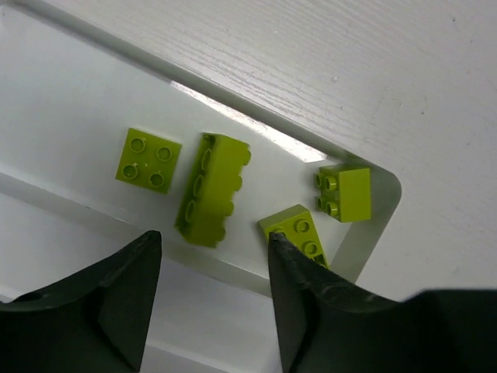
Input: To move the lime brick at (344, 199) toward the frame edge it is already nearest, should the wrist yaw right or left?
Output: left
Input: If the green brick at (149, 157) were knocked straight sideways toward the farther of the photo's left and right edges, which edge would it head for, left or right?
Output: right
Input: Would shifting the lime brick at (344, 199) a little to the right in the picture bring it closer to the green brick at (149, 157) there?
Output: no
